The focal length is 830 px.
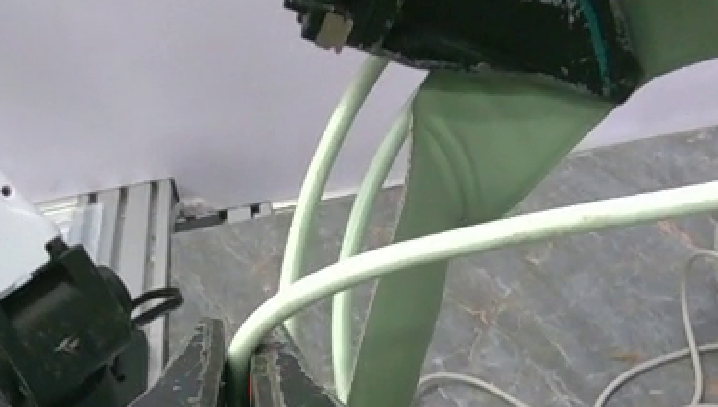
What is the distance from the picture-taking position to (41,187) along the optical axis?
757 mm

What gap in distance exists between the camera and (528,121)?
23.7 cm

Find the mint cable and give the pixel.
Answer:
(628,208)

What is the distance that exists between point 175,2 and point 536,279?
1.182 feet

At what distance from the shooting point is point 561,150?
9.50 inches

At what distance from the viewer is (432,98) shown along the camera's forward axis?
0.23 m

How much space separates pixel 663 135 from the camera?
73.3cm

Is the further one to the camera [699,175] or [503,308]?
[699,175]

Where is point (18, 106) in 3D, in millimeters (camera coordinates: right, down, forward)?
(-302, -87, 707)

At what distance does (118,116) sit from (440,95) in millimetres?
554

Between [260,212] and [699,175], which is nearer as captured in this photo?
[699,175]

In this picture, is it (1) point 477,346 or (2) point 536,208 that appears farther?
(2) point 536,208

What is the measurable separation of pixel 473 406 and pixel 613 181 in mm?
259

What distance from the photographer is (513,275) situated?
608 millimetres

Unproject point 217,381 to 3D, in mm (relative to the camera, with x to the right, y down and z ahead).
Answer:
(-20, 26, 118)

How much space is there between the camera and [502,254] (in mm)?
628

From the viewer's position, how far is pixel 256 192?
0.79 meters

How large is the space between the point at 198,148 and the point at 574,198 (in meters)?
0.33
